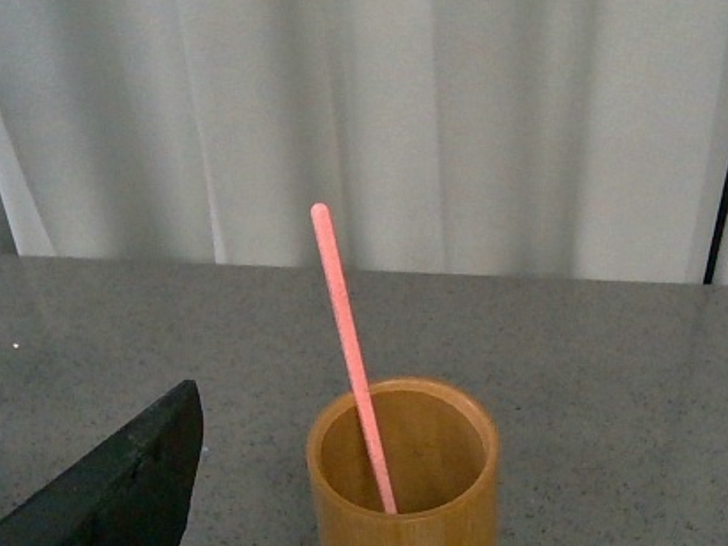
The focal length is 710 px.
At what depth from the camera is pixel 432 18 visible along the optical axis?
0.510 metres

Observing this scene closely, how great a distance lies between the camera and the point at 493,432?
286mm

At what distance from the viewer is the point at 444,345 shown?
21.66 inches

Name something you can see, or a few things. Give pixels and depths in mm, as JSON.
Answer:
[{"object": "holder", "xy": [403, 536], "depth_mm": 263}]

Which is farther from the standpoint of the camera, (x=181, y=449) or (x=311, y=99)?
(x=311, y=99)

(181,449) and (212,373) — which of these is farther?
(212,373)

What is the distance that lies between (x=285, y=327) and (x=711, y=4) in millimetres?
404

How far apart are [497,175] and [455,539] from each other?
37.8 cm

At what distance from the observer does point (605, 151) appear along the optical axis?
0.556m

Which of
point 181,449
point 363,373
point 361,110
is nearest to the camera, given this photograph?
point 181,449

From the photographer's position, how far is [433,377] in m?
0.518

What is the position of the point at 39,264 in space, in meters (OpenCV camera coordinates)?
(-0.306, -0.009, 0.690)

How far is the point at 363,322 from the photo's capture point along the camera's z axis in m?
0.582

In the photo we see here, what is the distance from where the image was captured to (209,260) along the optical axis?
0.695 metres

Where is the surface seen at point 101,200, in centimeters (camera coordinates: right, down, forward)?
(-24.3, -6.8, 67.2)

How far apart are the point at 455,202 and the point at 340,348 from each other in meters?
0.159

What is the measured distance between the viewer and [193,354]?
1.835 ft

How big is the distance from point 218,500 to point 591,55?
41.4 cm
